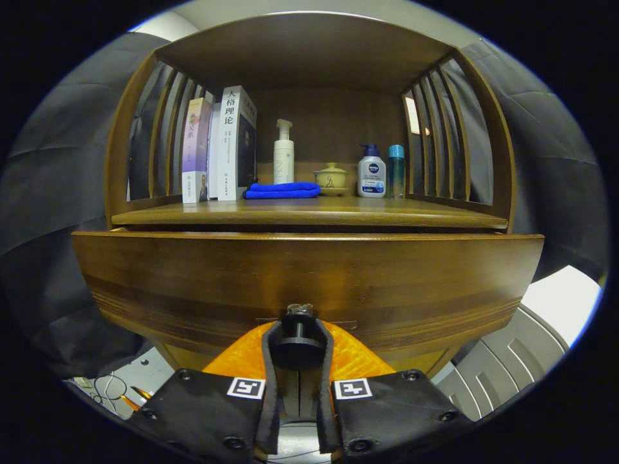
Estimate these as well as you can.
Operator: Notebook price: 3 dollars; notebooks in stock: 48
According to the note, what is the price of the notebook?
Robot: The notebook is priced at 3 dollars.
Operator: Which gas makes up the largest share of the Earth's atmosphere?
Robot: Nitrogen makes up the largest share of the Earth's atmosphere.
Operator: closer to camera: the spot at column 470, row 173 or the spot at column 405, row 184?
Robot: the spot at column 470, row 173
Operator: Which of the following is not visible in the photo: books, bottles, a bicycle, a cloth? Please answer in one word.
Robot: Bicycle
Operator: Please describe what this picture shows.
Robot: A gripper is positioned at the front of a wooden cabinet with a drawer, above which books, bottles, a lidded cup and a blue cloth rest on an open shelf.
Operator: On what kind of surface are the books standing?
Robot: A wooden shelf
